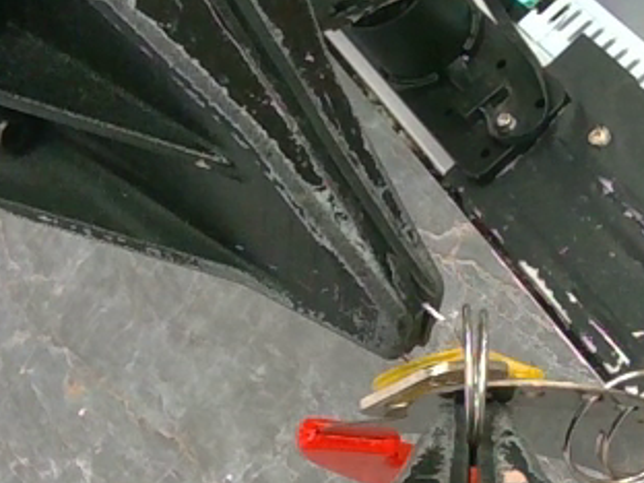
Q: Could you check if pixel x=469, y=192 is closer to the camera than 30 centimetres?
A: no
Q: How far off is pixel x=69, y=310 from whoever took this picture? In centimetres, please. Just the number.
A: 63.9
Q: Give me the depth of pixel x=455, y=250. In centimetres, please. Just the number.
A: 48.0
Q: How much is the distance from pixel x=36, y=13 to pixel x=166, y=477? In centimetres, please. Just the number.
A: 42.5
